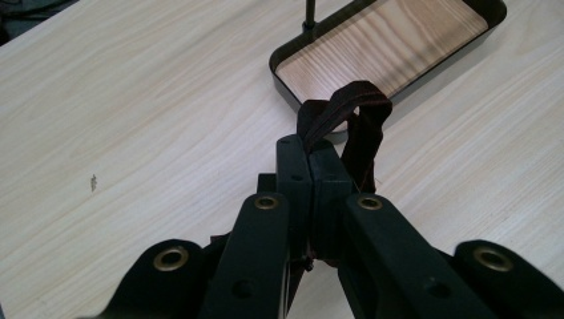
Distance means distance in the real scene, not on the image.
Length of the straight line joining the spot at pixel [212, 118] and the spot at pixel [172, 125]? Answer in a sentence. It's about 40 mm.
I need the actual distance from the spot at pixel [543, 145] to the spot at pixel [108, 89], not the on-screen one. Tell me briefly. Estimated: 411 mm.
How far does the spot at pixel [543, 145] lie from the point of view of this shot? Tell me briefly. Close to 242 mm.
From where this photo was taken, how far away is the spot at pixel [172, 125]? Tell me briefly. Around 279 mm.
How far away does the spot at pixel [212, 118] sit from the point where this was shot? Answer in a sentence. Its depth is about 278 mm.
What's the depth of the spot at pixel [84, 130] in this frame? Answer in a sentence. I'd say 287 mm.
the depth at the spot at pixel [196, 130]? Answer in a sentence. That's 275 mm.
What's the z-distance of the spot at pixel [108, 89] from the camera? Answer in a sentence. The depth is 299 mm.
